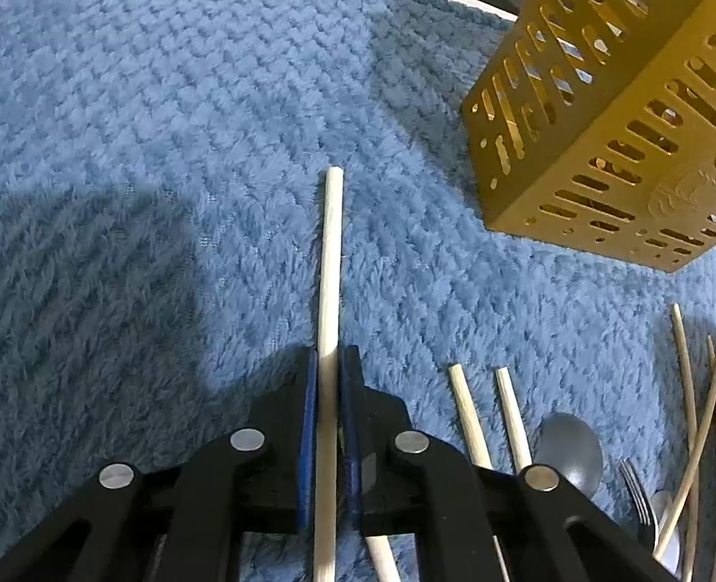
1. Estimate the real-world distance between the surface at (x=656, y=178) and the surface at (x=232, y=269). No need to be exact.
Around 157 mm
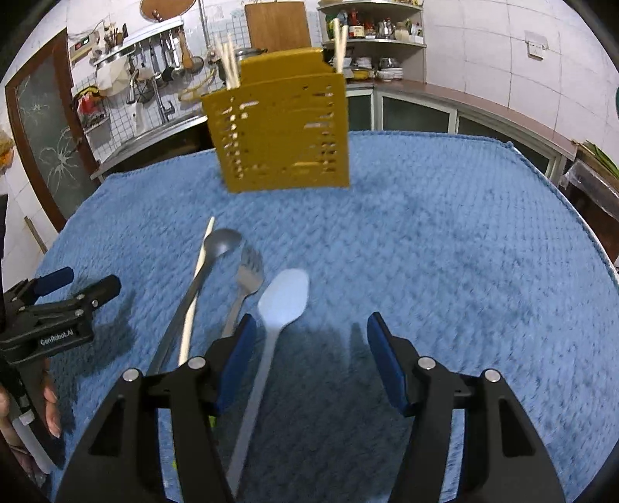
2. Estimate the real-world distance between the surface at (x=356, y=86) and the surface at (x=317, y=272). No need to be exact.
Around 1256 mm
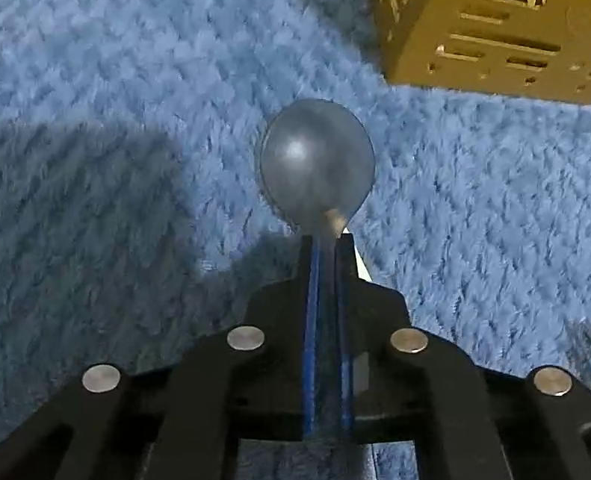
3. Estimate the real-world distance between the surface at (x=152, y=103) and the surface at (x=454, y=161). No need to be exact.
Around 109 mm
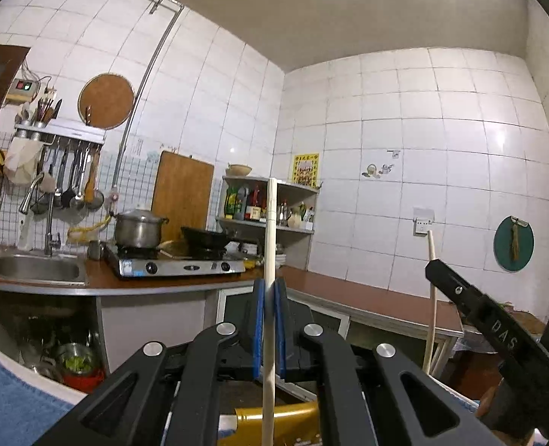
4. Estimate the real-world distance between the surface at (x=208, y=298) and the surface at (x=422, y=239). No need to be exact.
Around 1300 mm
